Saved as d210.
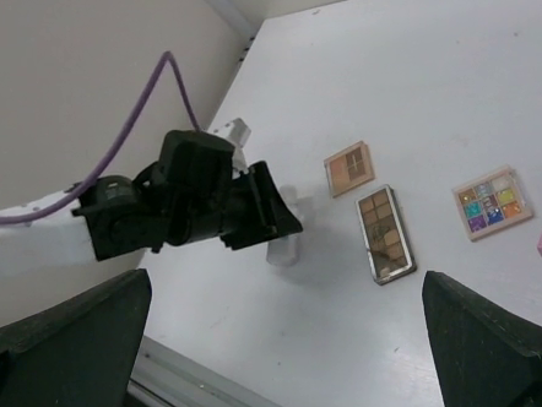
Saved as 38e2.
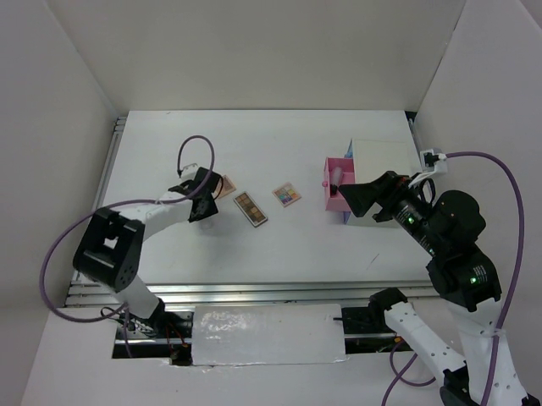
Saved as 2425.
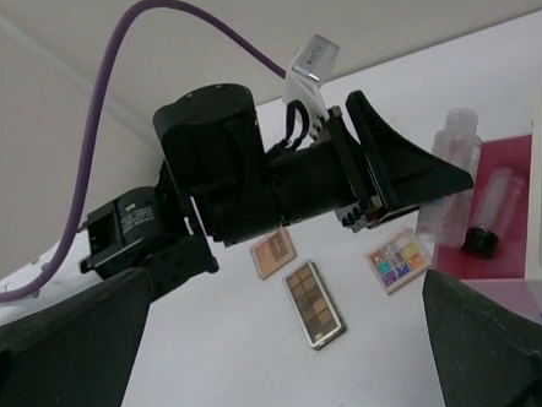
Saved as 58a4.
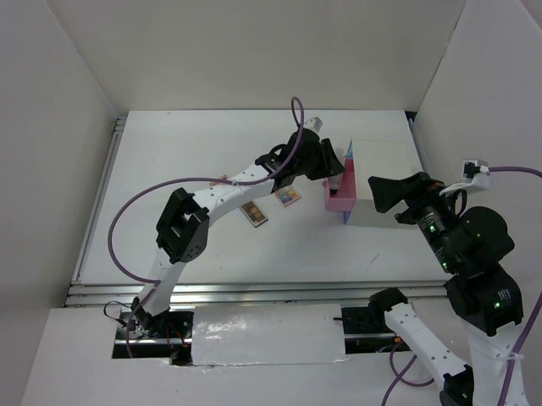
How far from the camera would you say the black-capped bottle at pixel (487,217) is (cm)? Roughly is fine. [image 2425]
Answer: 45
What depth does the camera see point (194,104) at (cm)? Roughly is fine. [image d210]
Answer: 104
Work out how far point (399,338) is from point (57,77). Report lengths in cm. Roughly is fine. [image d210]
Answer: 71
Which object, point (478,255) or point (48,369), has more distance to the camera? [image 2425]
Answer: point (478,255)
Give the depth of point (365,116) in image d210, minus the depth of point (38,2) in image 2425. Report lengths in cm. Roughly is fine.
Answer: -20
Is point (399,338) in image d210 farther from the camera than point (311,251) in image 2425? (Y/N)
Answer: N
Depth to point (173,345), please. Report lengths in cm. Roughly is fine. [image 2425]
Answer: 79
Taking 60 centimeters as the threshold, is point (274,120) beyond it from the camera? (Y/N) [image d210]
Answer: Y
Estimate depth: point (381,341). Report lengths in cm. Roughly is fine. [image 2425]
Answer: 57
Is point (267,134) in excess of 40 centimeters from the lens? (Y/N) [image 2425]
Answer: Y
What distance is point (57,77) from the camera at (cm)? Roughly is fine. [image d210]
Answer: 85
